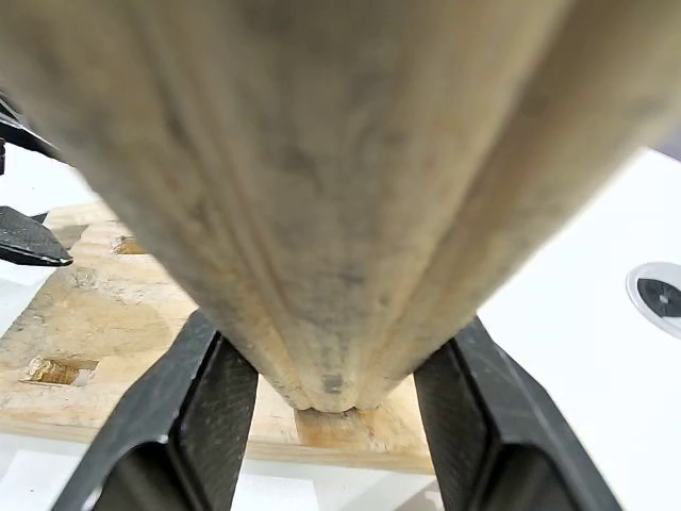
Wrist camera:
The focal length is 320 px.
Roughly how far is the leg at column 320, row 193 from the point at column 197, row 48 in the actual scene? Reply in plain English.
Between the leg at column 320, row 193 and the point at column 197, row 48, the distance is 0.7 in.
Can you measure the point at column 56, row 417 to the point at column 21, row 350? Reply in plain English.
The Euclidean distance from the point at column 56, row 417 to the point at column 21, row 350 measures 1.8 in.
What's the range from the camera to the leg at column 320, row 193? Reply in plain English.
From the lens, the leg at column 320, row 193 is about 1.4 in away.
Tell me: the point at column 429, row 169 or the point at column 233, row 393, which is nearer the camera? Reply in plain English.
Of the two, the point at column 429, row 169 and the point at column 233, row 393, the one nearest the camera is the point at column 429, row 169.
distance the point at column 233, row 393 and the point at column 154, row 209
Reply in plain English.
The distance of the point at column 233, row 393 from the point at column 154, row 209 is about 1.8 in.
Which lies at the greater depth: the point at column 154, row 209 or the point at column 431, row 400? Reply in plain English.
From the camera's viewpoint, the farther of the point at column 154, row 209 and the point at column 431, row 400 is the point at column 431, row 400.
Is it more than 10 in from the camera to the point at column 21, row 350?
Nope
